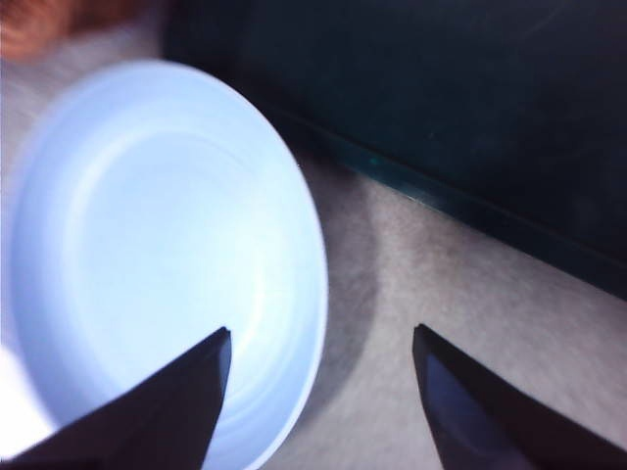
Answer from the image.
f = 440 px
Seen from the camera, the point at (555, 72) lies at a depth of 152 millimetres.
Seen from the camera, the plate at (148, 246) lies at a depth of 235 millimetres.
Seen from the camera, the point at (67, 368) lies at a depth of 247 millimetres.
Seen from the camera, the point at (221, 280) lies at a depth of 216 millimetres.
Seen from the camera, the point at (506, 423) lies at a depth of 74 millimetres.
Seen from the camera, the point at (213, 396) lies at a depth of 105 millimetres.
Depth comparison of the point at (364, 220) and the point at (165, 353): the farther is the point at (165, 353).
